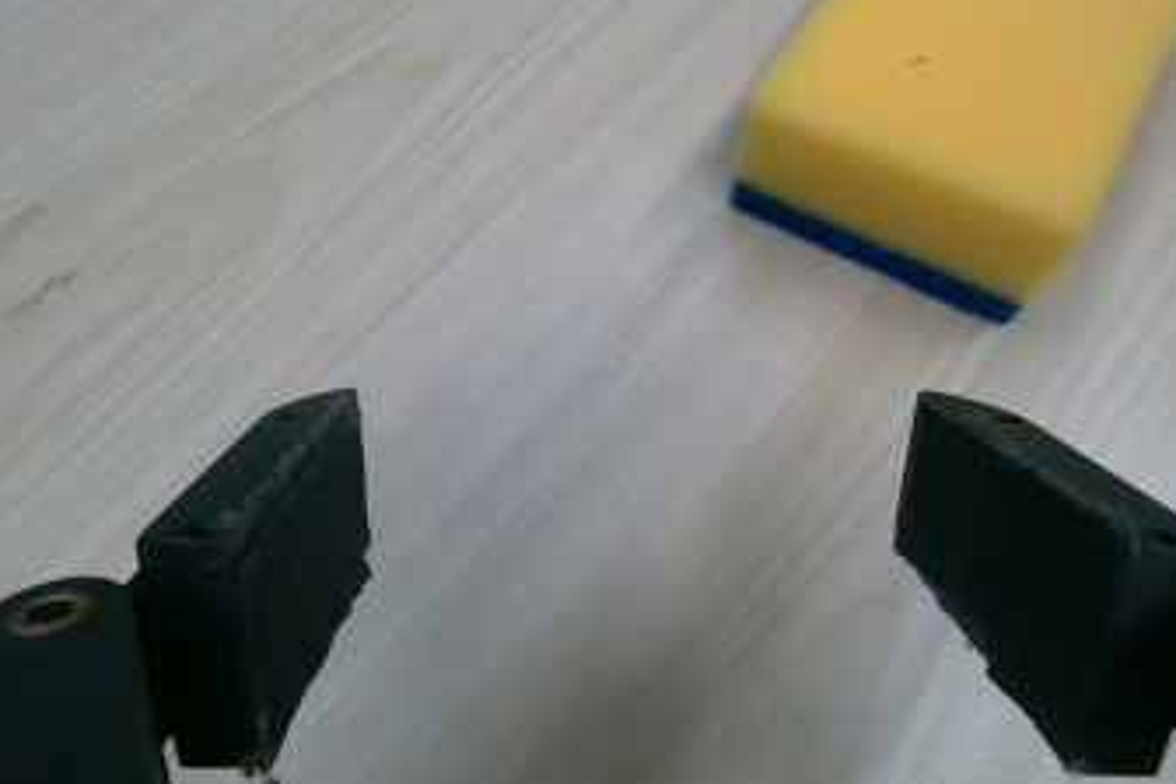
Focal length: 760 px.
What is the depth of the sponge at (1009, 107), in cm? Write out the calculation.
Actual size ≈ 6.7 cm
Edge pixels: (808, 18), (1118, 156)
Size in the image = √((1118 - 808)² + (156 - 18)²) = 339 px
Distance = focal length × actual size / size in the image = 760 × 6.7 / 339 = 15.0 cm
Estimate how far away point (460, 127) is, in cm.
20.6
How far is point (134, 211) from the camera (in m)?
0.20
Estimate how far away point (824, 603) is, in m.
0.15
